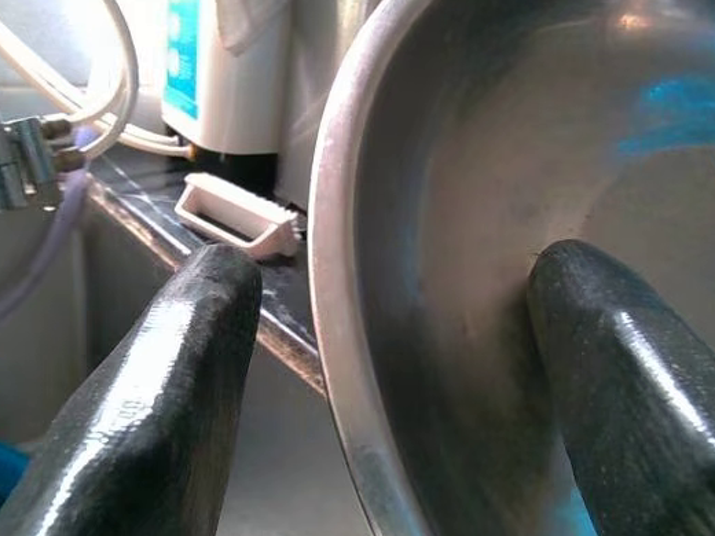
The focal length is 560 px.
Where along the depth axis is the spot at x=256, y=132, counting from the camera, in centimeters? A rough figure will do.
Around 35 cm.
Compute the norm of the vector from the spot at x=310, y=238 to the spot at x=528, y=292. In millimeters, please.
Around 49 mm.
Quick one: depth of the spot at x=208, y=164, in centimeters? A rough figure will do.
Around 38 cm.
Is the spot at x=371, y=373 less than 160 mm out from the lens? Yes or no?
Yes.
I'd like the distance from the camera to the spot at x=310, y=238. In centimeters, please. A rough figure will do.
Around 8 cm.
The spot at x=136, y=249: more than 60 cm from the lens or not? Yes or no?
No.
